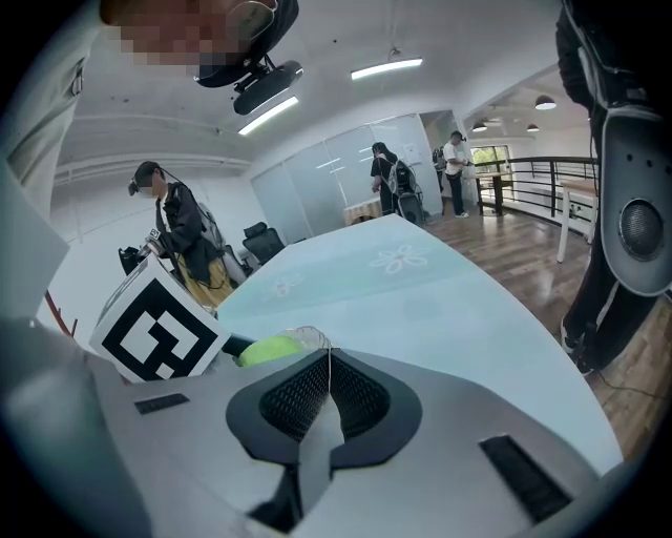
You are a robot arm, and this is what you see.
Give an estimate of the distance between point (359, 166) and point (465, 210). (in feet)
7.7 feet

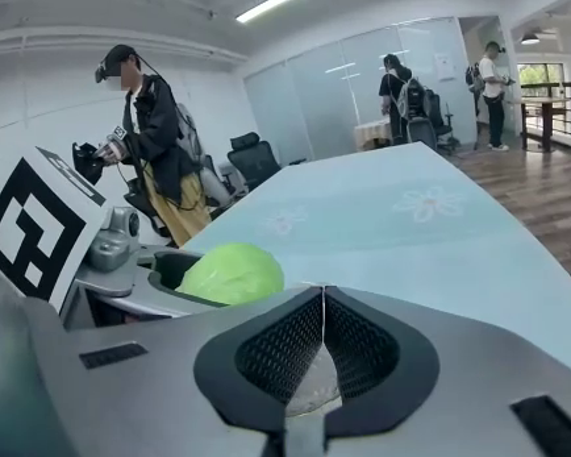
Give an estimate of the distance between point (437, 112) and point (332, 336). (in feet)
11.1 feet

